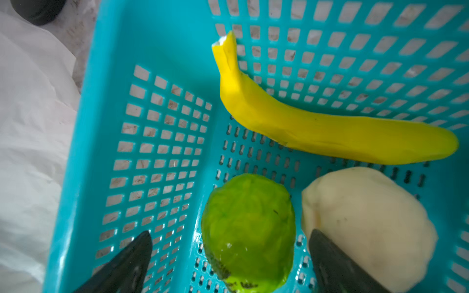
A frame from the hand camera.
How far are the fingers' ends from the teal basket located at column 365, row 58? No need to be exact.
5 inches

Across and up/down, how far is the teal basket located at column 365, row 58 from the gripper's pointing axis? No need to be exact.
right 3 inches; up 3 inches

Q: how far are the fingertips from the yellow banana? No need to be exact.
4 inches

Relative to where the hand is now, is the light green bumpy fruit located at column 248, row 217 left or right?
right

